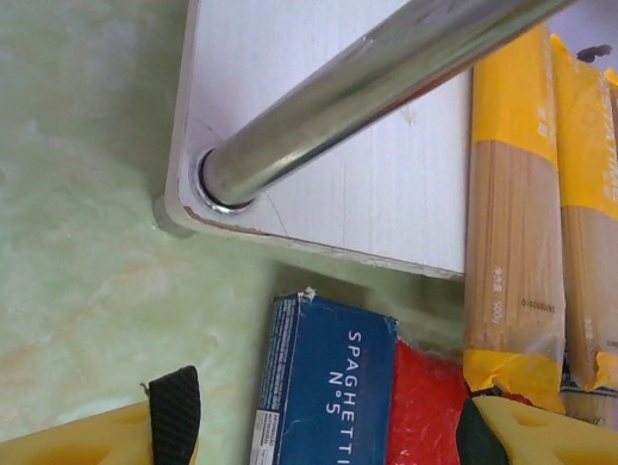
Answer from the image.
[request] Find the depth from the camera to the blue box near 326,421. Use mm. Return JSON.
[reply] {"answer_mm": 235}
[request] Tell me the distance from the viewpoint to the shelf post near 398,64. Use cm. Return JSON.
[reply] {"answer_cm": 10.5}
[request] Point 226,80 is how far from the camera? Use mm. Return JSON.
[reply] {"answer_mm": 207}
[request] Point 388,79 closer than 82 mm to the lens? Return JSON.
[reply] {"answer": false}
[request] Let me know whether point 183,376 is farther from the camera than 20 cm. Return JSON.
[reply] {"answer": false}
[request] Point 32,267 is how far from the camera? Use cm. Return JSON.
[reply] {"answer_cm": 20.7}
